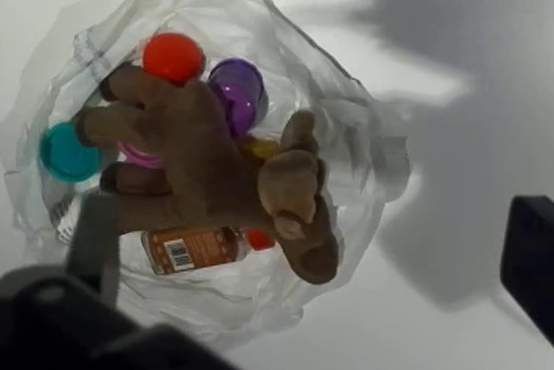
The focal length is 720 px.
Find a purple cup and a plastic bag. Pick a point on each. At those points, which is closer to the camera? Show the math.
Purple cup: pixel (235, 78), depth ≈ 54.9 cm
Plastic bag: pixel (239, 300), depth ≈ 64.0 cm
Depths: 54.9 < 64.0
Closer to the camera: purple cup
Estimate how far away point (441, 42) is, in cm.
54.3
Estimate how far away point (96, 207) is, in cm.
14.8
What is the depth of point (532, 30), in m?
0.53
